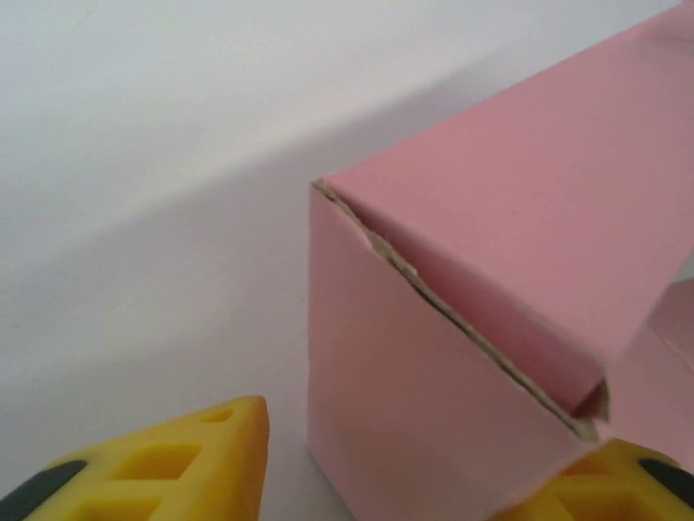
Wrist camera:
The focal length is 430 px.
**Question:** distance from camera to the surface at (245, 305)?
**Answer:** approximately 14.1 cm

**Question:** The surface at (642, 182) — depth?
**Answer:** approximately 6.2 cm

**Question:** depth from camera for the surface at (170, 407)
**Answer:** approximately 12.1 cm

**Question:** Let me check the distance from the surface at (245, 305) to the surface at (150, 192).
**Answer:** approximately 5.4 cm

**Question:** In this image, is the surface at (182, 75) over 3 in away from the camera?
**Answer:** yes

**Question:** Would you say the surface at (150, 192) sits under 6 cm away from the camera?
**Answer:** no

